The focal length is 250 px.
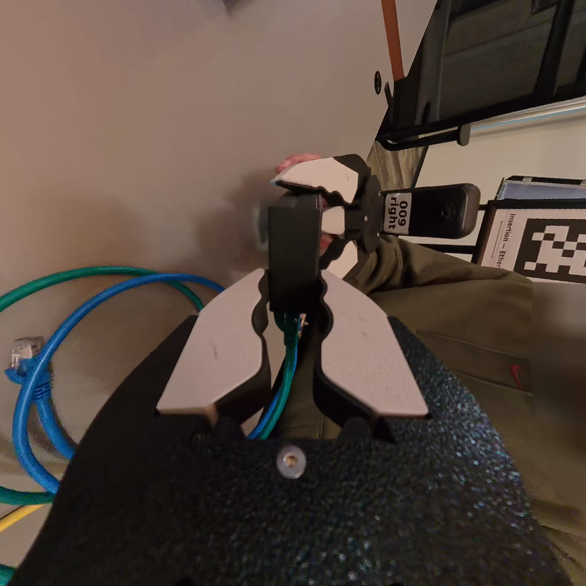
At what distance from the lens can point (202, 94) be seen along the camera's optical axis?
0.213 m

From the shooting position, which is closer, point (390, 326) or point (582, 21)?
point (390, 326)

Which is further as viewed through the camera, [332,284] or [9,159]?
[9,159]

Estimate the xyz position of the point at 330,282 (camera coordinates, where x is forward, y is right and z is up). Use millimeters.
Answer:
(113, 17, 5)

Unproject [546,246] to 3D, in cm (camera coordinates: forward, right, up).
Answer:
(58.7, 60.6, 11.0)

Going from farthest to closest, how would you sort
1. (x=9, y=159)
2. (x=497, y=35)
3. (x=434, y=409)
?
(x=497, y=35), (x=9, y=159), (x=434, y=409)

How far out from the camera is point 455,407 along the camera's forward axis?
0.063m

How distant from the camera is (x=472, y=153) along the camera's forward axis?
301.4 centimetres

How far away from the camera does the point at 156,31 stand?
0.179 m

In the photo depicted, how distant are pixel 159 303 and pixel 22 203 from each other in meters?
0.103

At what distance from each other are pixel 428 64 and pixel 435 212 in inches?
43.83

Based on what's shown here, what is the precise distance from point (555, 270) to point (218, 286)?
75.6 cm

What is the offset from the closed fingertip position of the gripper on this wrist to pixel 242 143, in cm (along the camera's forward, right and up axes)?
(11.0, -5.2, 14.3)

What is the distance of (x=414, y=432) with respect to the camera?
0.190 feet

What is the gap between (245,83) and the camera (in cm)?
24.3

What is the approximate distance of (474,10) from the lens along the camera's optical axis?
2.624 feet

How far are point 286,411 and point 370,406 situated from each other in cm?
36.6

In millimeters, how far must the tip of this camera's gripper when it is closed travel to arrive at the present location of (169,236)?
133

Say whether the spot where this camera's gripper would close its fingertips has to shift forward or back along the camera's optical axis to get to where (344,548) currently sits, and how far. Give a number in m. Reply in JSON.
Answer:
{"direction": "back", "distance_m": 0.104}

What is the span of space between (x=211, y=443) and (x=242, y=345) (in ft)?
0.099

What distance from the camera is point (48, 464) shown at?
0.567 ft

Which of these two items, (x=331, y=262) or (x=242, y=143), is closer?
(x=331, y=262)

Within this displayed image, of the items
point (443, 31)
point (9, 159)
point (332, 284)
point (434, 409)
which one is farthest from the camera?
point (443, 31)

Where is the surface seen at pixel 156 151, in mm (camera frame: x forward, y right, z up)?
(193, -107, 111)

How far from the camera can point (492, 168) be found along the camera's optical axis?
9.222 feet

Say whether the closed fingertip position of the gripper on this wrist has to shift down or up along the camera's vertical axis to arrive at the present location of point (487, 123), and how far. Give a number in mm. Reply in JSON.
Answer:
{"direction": "up", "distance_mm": 2027}

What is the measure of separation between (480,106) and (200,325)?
4.053 feet
